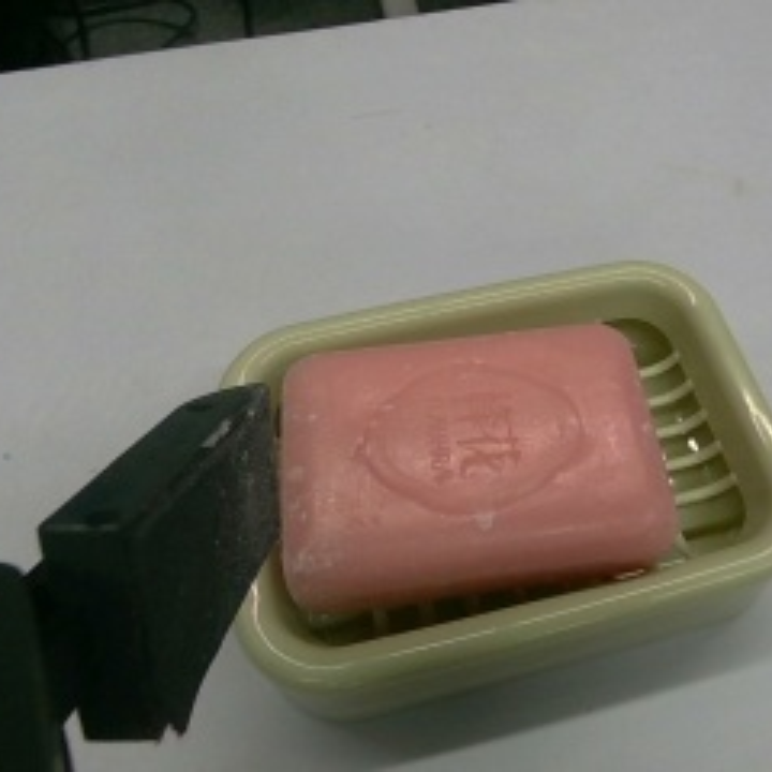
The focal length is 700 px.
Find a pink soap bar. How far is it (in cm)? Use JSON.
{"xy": [474, 461], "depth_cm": 13.7}
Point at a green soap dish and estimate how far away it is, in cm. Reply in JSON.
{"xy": [747, 484], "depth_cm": 15.6}
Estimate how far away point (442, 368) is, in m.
0.15
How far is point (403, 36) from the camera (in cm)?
27.8
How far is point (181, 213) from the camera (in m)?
0.23
